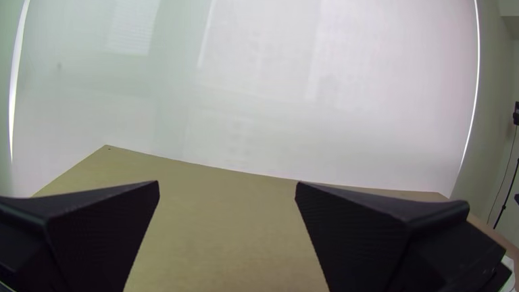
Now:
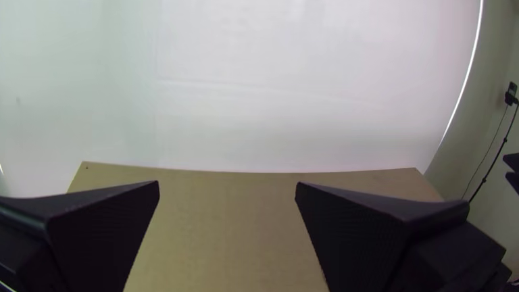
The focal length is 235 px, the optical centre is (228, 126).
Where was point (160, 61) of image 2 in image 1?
[205, 50]
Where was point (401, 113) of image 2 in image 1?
[419, 131]
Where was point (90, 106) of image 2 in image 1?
[128, 85]
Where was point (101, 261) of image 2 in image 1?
on the gripper
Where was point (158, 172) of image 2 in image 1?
[183, 163]
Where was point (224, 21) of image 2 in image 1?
[263, 23]
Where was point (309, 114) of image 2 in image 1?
[336, 120]
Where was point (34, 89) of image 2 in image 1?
[75, 61]
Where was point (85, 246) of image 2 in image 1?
on the gripper
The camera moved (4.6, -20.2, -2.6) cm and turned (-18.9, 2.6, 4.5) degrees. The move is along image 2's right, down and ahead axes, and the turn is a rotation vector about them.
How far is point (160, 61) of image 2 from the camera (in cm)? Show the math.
Same point in image 1: (205, 50)
Lens distortion: small
With the camera's turn undone = (205, 50) rotated by (18.9, -2.6, -4.5) degrees = (178, -48)
Shift in y = -48 - 61 = -109 px
Pixels from centre = -48 - 126 = -174 px
Depth = (focal length · move down - pixels from centre · move ahead) / shift = (235 · (-20.2) - (-174) · (-2.6)) / (-109) = (-4747 - 452.4) / (-109) = -5199.4 / (-109) = 47.7 cm
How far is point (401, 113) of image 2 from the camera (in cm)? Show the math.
Same point in image 1: (419, 131)
Lens distortion: too large to triangulate
Depth ≈ 64.9 cm
